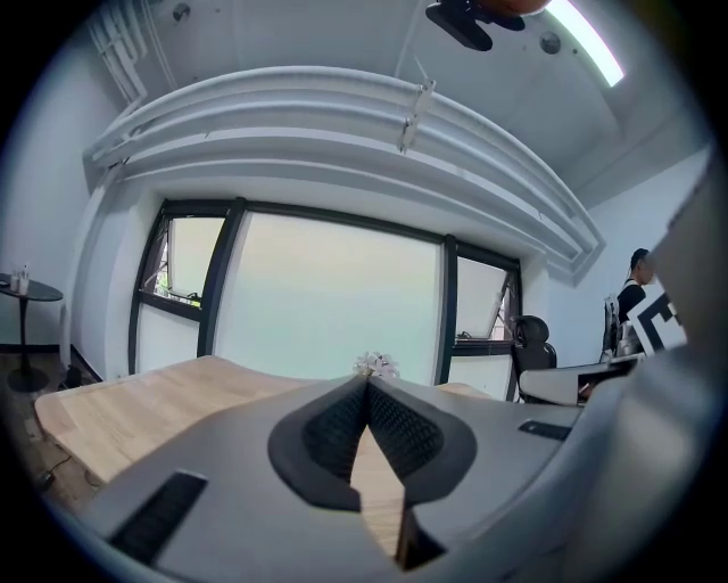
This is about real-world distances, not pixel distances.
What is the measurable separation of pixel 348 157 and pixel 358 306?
0.97 meters

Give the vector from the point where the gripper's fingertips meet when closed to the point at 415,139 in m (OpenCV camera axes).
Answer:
(0.270, -0.840, 0.602)

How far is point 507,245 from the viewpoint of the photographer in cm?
119.8

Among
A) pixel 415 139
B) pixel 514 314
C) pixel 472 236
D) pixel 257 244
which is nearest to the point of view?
pixel 415 139

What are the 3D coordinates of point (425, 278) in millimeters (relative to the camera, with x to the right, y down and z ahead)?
(481, -79, 1260)

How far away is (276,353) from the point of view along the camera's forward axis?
1.01 meters

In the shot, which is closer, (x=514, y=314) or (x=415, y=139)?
(x=415, y=139)

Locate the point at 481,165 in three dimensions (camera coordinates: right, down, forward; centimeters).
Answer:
(70.0, -72.6, 75.9)

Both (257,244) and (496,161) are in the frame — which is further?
(257,244)

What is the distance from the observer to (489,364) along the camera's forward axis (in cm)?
116.9

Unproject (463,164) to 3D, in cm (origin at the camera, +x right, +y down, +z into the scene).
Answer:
(59.2, -73.1, 79.1)

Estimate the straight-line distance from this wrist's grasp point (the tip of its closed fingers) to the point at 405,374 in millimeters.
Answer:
1183

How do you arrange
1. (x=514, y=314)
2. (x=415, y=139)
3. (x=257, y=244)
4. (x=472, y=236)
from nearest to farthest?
1. (x=415, y=139)
2. (x=257, y=244)
3. (x=472, y=236)
4. (x=514, y=314)

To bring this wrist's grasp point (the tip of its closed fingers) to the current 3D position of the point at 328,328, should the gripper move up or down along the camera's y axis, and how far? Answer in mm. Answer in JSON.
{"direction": "down", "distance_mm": 205}

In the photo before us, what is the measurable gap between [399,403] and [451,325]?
1.24 m

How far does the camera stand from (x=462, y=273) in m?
1.39

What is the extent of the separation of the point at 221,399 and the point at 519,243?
2.01 metres

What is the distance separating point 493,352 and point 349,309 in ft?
4.06

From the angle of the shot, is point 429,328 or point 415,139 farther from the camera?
point 429,328

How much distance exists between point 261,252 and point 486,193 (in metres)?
1.67

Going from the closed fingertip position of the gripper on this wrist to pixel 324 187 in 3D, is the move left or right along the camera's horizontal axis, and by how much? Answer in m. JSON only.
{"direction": "left", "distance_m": 0.234}

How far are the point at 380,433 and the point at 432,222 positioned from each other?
1.30 metres

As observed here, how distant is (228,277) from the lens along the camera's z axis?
1027mm

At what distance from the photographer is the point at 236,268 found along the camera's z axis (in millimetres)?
1049

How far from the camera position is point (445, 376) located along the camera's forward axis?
1.06 metres

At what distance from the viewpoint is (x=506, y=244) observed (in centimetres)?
118.4

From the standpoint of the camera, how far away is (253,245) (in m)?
1.09
